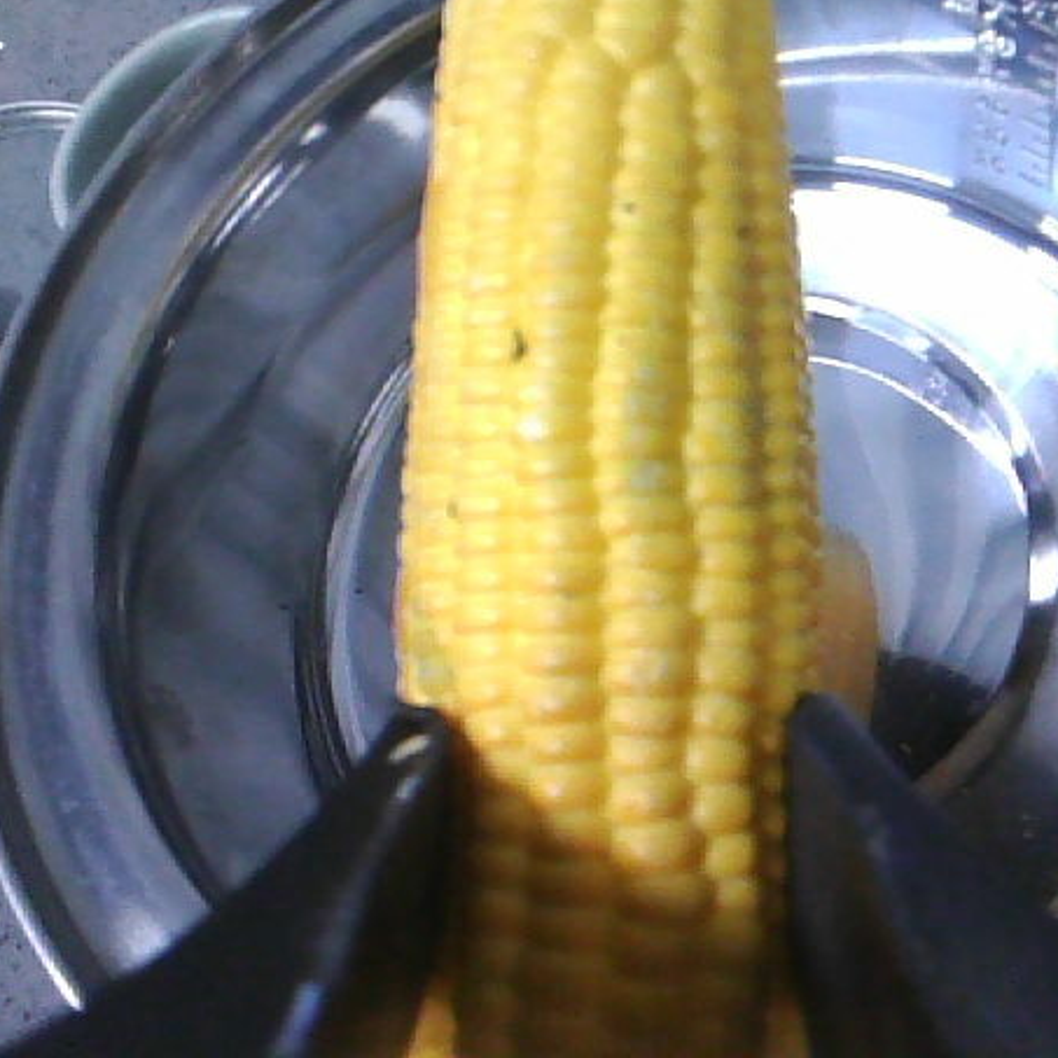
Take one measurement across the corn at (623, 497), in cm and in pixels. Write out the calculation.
True size ≈ 3.9 cm
Endpoints: (405, 497), (813, 497)
Size in the image = 813 − 405 = 408 px
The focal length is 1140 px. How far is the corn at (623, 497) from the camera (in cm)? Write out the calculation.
Depth = focal length × true size ÷ size in the image = 1140 × 3.9 ÷ 408 = 10.9 cm
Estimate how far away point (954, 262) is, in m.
0.254
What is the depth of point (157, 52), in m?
0.258
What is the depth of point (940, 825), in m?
0.085
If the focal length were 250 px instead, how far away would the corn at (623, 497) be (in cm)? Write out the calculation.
Depth = focal length × true size ÷ size in the image = 250 × 3.9 ÷ 408 = 2.4 cm
